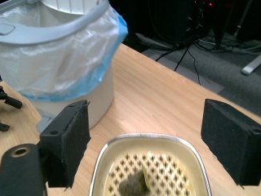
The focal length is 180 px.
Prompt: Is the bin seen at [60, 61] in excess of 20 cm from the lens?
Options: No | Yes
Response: Yes

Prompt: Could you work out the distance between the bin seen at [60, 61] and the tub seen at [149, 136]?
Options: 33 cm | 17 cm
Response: 17 cm

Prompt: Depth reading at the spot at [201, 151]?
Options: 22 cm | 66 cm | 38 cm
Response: 38 cm

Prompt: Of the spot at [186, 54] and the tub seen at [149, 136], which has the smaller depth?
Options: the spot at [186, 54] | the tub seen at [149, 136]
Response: the tub seen at [149, 136]

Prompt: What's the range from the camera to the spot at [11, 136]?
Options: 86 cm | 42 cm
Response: 42 cm

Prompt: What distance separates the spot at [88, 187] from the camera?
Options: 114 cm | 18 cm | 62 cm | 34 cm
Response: 34 cm

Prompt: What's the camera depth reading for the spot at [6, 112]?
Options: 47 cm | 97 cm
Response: 47 cm

